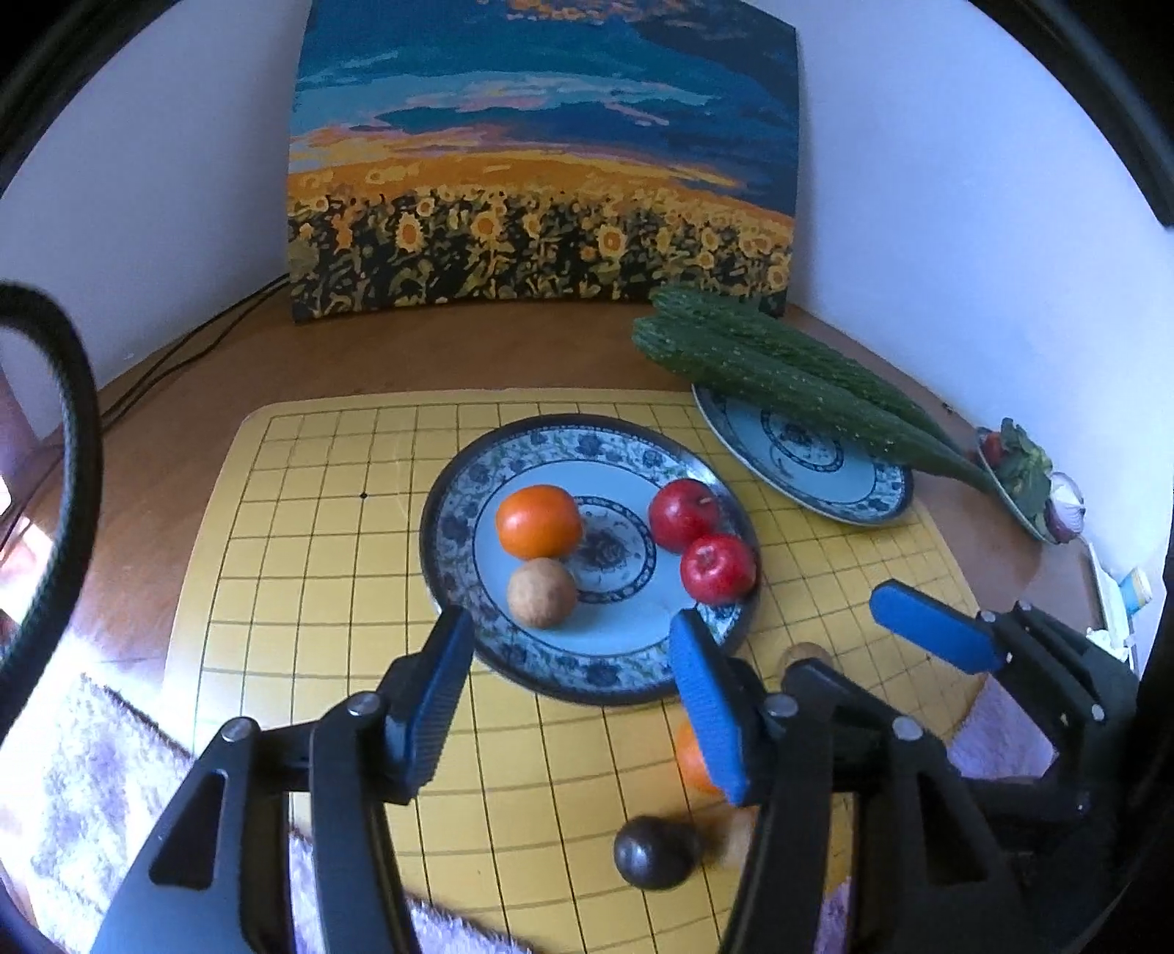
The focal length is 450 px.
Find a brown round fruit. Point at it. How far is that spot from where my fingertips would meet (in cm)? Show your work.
Where the fingertips would meet: pixel (567, 617), depth ≈ 13.1 cm
Brown round fruit: pixel (542, 592), depth ≈ 15.5 cm
Forward = object depth − fingertip depth = 15.5 − 13.1 = 2.4 cm
Right of the fingertips ≈ -0.9 cm
Down from the fingertips ≈ -0.3 cm
Total distance = √(forward² + right² + down²) = √(2.4² + (-0.9)² + (-0.3)²) = 2.6 cm
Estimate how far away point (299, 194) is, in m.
0.25
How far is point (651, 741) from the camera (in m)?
0.15
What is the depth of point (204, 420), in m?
0.23
